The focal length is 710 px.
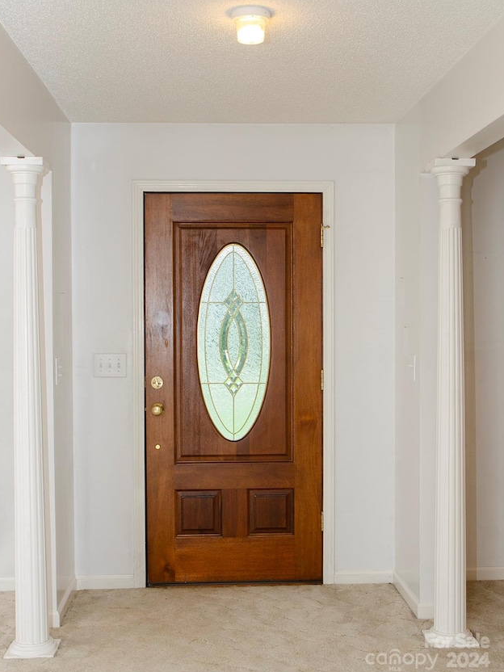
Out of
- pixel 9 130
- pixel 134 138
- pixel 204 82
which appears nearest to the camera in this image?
pixel 9 130

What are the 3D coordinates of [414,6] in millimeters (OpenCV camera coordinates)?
(526, -1063, 2290)

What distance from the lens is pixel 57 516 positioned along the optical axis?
3346mm

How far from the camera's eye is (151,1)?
88.2 inches

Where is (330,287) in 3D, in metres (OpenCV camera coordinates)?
(0.42, -0.26, 3.76)

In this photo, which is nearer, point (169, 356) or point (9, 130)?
point (9, 130)

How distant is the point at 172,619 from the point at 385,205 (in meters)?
2.35

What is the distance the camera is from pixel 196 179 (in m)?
3.71

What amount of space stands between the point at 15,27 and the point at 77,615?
102 inches

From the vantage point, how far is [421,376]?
3.34 m

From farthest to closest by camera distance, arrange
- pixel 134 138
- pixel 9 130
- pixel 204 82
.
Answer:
1. pixel 134 138
2. pixel 204 82
3. pixel 9 130

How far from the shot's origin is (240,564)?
3798 millimetres

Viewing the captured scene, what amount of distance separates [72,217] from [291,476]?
1.79 m

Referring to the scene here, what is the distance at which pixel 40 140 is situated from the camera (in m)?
3.01

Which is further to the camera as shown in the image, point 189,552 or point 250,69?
point 189,552

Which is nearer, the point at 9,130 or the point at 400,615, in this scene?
the point at 9,130

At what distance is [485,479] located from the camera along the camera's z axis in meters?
3.88

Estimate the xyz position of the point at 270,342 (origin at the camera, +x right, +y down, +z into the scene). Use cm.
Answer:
(10, 3, 379)

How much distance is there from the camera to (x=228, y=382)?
3.78 metres

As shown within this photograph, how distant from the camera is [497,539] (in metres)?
3.91

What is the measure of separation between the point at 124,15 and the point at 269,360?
1941 millimetres

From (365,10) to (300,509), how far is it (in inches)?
98.0

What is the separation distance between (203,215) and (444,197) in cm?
127
